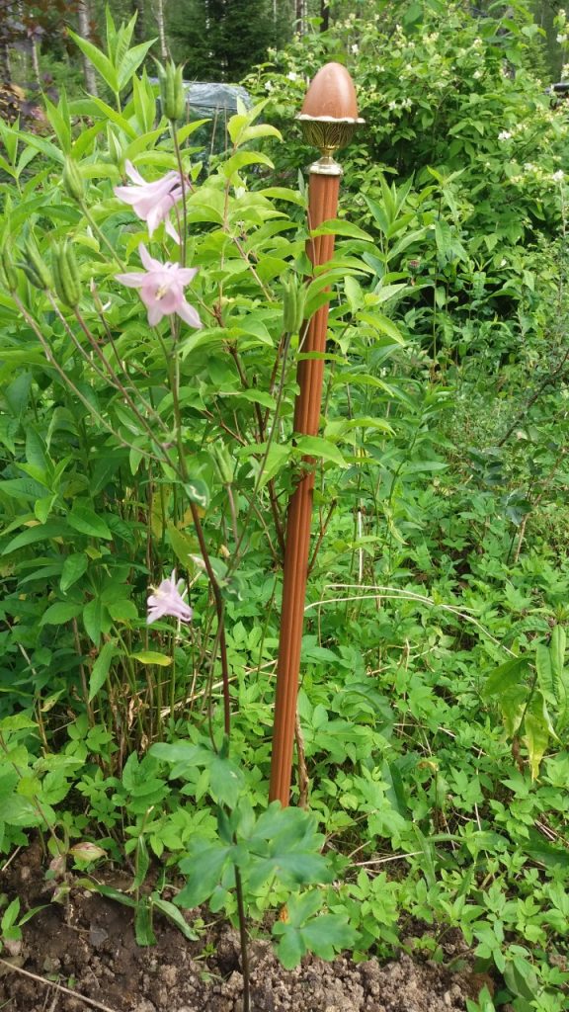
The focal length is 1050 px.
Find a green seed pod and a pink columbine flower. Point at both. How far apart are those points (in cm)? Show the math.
Green seed pod: pixel (66, 275), depth ~ 50.5 cm
Pink columbine flower: pixel (162, 289), depth ~ 49.9 cm
Difference across the image ~ 4.8 cm
Depth difference = 50.5 - 49.9 = 0.6 cm
Distance = sqrt(difference across the image**2 + depth difference**2) = sqrt(4.8**2 + 0.6**2) = 4.8 cm
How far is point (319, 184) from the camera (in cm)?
63.2
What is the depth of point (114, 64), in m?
0.665
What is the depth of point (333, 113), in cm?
62.0
